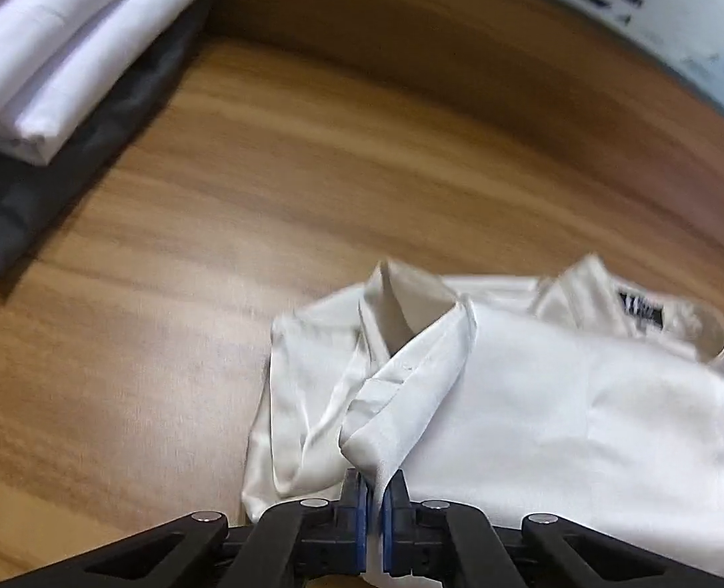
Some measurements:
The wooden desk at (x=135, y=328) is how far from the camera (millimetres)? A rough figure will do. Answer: 243 mm.
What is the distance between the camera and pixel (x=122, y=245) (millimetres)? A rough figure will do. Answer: 266 mm.
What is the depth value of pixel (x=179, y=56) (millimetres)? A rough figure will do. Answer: 336 mm.
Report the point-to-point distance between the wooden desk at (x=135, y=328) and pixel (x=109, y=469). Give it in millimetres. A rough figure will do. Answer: 75 mm.
